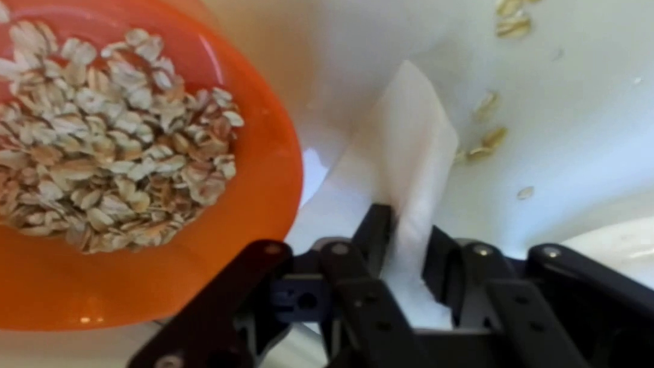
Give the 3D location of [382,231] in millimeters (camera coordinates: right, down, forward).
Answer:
(18, 15, 144)

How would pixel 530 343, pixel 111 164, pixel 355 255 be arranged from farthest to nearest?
pixel 111 164
pixel 355 255
pixel 530 343

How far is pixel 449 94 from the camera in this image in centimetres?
14.8

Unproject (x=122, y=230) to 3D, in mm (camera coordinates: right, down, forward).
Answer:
(-76, 17, 161)

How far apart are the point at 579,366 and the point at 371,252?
62 mm

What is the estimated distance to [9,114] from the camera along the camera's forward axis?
0.134 metres

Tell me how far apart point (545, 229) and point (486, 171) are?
1.59 inches

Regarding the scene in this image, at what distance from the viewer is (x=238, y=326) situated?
0.313ft

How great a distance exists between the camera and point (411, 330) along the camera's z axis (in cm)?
8.7

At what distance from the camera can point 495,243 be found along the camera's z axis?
0.187 meters

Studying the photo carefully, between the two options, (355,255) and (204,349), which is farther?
(355,255)

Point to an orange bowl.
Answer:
[99,292]

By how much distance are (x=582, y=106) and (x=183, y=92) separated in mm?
131

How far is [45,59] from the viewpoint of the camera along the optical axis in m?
0.129

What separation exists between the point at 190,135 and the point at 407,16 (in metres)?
0.078

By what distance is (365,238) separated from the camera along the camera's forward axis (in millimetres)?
136

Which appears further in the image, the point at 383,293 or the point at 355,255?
the point at 355,255

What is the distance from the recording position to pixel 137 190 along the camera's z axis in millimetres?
154
